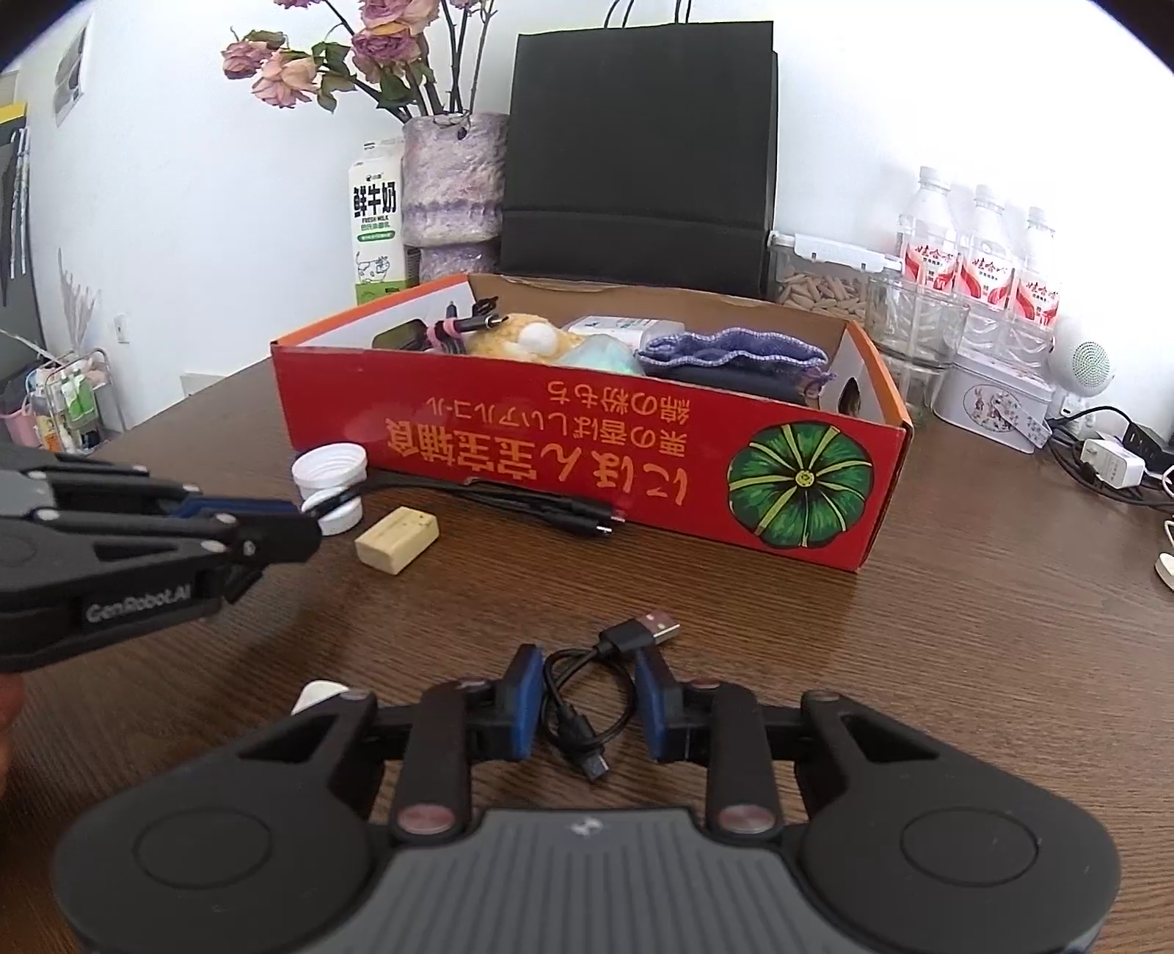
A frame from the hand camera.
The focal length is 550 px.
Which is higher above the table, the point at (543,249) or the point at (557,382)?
point at (543,249)

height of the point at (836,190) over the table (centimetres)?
17.9

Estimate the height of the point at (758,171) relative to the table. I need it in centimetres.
17.5

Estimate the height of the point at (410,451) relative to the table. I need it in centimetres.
1.7

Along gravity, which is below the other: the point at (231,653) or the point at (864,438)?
point at (231,653)

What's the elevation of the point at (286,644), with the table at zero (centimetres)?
0.0

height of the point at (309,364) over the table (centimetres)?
6.1

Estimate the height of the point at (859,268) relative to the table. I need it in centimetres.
10.8

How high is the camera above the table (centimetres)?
13.8

